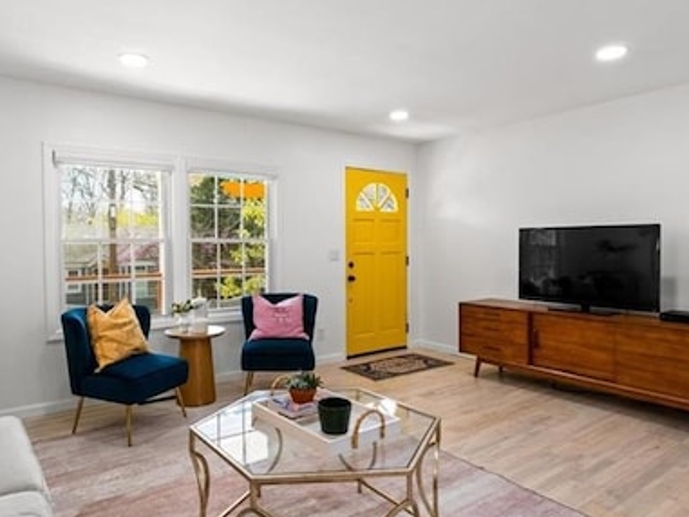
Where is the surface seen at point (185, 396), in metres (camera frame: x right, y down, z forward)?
(-1.21, 1.03, 3.80)

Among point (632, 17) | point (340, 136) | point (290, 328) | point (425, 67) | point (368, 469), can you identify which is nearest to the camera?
point (368, 469)

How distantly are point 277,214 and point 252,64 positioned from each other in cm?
177

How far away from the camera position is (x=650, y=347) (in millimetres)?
3683

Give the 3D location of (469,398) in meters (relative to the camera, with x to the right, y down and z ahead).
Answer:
(0.95, 1.09, 4.14)

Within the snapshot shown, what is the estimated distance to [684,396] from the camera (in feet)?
11.6

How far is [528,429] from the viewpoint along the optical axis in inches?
138

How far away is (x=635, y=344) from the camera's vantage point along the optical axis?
3761 millimetres

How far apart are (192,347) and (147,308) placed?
48 centimetres

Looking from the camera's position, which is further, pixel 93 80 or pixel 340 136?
pixel 340 136

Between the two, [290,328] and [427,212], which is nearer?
[290,328]

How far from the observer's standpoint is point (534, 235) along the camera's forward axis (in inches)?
179

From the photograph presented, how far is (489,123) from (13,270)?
4307 mm

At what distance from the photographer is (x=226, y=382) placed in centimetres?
446

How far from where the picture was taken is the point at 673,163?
4118 millimetres

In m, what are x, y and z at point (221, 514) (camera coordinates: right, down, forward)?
(-0.55, 1.12, 2.25)

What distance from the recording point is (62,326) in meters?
3.40

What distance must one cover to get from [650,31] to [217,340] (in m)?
3.75

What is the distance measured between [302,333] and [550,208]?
2513 millimetres

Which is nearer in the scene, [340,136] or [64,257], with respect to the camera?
[64,257]

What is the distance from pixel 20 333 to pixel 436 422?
3005 millimetres

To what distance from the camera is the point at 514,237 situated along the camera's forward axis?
16.8ft

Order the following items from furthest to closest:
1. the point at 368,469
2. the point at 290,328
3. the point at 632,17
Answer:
the point at 290,328 → the point at 632,17 → the point at 368,469
